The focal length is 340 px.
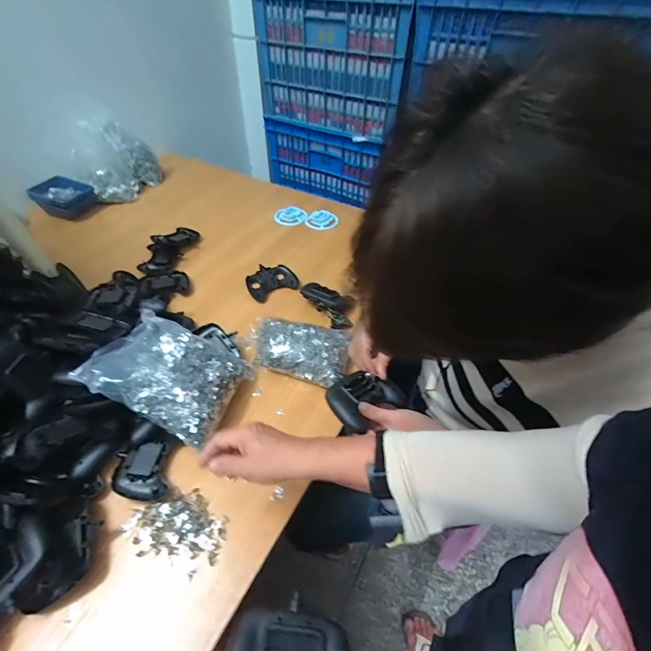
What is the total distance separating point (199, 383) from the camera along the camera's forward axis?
547 millimetres

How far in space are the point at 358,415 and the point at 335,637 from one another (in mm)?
244

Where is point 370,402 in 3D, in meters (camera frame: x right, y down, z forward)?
(0.071, 0.120, 0.524)

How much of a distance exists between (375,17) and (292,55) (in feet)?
1.09

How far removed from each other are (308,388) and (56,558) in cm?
42.5

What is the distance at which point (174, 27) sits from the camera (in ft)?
4.16

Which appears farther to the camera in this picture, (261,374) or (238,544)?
(261,374)

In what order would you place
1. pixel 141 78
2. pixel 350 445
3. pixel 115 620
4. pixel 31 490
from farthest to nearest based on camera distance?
pixel 141 78, pixel 31 490, pixel 115 620, pixel 350 445

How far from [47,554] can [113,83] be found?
161.5 cm

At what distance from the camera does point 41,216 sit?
1.01m

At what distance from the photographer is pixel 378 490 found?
34.0cm

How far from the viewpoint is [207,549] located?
0.47m

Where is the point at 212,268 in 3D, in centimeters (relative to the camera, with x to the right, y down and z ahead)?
(-30.1, -15.2, 90.3)

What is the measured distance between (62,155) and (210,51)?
2.429 ft

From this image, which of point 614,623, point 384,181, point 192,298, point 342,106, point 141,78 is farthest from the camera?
point 141,78

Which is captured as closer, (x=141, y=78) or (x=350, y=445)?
(x=350, y=445)

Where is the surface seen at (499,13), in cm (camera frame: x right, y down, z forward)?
(36.2, -64.6, 71.4)

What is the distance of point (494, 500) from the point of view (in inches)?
11.75

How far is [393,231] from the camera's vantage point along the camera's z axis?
0.22 m

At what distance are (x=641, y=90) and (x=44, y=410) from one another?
2.469 feet

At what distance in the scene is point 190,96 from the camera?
4.818ft

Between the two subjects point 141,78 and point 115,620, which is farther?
point 141,78

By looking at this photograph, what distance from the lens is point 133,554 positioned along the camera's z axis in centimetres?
46.9
